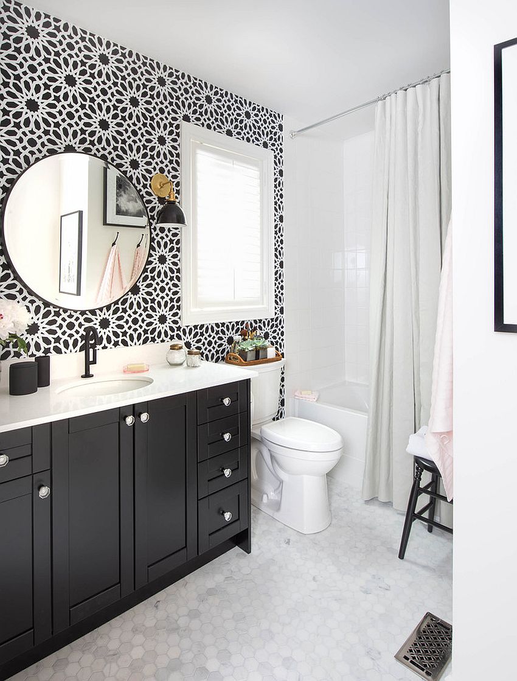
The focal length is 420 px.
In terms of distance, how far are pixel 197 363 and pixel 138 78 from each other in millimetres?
1544

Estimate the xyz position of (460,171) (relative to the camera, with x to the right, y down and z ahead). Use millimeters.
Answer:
(620, -520, 1277)

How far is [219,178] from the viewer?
2.62 metres

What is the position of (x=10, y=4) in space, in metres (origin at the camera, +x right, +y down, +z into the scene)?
(-1.06, -1.43, 1.78)

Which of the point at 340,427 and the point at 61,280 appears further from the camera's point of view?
the point at 340,427

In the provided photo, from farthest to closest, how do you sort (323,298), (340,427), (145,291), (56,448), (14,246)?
(323,298)
(340,427)
(145,291)
(14,246)
(56,448)

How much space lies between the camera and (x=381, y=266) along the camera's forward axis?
2564mm

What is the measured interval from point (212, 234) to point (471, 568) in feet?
6.97

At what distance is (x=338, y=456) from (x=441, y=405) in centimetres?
101

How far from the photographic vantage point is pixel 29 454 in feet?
4.58

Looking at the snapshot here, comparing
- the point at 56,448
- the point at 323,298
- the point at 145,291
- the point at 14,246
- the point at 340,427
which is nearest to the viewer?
the point at 56,448

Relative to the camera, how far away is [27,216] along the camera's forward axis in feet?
6.05

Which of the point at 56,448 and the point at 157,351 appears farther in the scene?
the point at 157,351

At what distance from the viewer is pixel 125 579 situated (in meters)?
1.68

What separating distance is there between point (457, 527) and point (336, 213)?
2825mm

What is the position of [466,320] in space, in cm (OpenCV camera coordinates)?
(64, -6, 129)

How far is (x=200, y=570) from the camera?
2.05 metres

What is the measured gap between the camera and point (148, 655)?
1.57 m

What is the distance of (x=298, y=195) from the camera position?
3.19 metres

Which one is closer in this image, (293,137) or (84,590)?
(84,590)

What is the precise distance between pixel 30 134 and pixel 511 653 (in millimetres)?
2614

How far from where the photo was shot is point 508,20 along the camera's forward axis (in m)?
1.15

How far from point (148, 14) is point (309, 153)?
1660 mm
